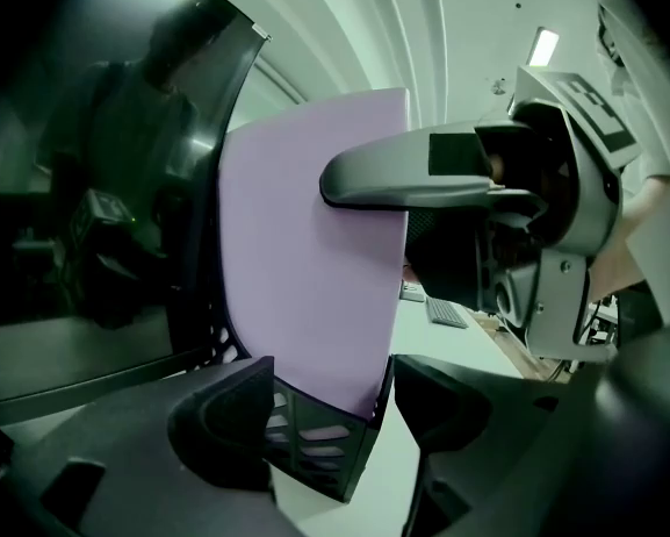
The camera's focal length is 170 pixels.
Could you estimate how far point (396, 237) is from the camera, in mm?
About 87mm.
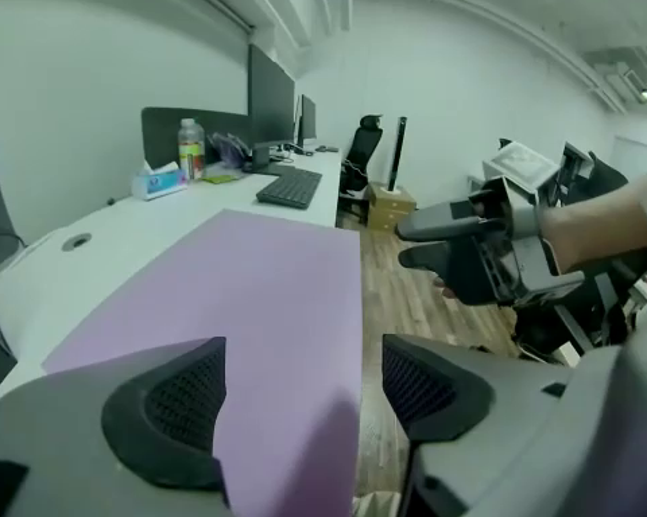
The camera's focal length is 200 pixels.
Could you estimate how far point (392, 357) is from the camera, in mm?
About 83mm.
